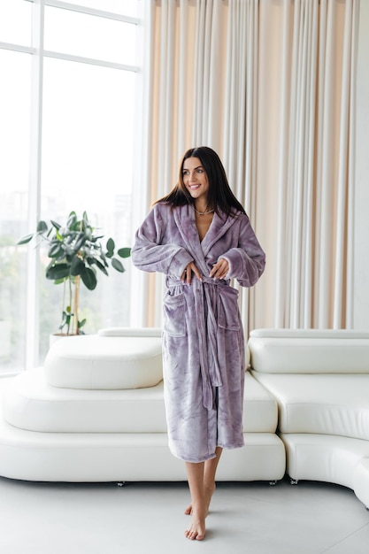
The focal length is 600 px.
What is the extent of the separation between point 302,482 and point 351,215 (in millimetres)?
2788

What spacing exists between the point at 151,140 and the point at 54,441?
312 centimetres

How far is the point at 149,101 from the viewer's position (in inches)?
195

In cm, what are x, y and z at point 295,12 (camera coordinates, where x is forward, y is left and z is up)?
(490, -90, 215)

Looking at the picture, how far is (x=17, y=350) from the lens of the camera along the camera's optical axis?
498 cm

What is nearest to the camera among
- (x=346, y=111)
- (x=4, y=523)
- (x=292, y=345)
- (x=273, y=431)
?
(x=4, y=523)

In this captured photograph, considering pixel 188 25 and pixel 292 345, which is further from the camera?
pixel 188 25

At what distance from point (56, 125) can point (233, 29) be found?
5.45 ft

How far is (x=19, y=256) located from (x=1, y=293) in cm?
33

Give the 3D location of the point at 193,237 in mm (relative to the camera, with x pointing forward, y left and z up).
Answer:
(2227, -33, 146)

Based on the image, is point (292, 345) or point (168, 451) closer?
point (168, 451)

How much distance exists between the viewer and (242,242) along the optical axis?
7.56 ft

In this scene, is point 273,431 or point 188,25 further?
point 188,25

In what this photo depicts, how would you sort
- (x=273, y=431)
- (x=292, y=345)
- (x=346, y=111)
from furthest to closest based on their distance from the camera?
(x=346, y=111) → (x=292, y=345) → (x=273, y=431)

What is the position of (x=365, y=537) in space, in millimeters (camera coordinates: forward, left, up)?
(2113, -635, -916)

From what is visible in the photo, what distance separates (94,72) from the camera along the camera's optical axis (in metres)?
5.20

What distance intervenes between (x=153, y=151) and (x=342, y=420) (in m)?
3.09

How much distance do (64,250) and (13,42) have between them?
1.76 metres

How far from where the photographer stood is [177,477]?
8.14ft

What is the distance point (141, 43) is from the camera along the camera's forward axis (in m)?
5.20

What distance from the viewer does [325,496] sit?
2471 mm

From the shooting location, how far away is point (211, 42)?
194 inches

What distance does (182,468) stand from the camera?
8.14 ft
